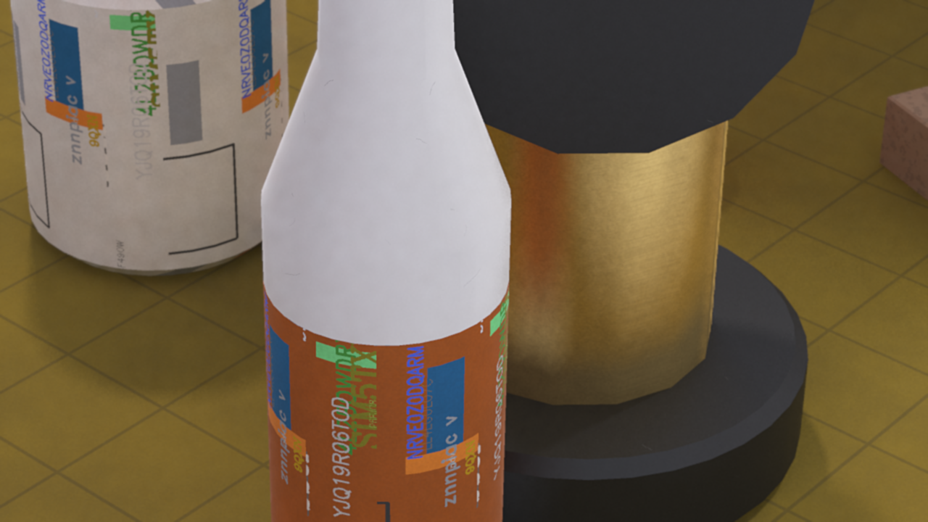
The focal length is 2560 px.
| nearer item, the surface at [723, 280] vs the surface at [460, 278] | The surface at [460, 278]. |
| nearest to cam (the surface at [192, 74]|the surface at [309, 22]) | The surface at [192, 74]. |
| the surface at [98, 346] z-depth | 801 mm. |
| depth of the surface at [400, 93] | 581 mm. |
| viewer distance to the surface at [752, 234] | 862 mm. |
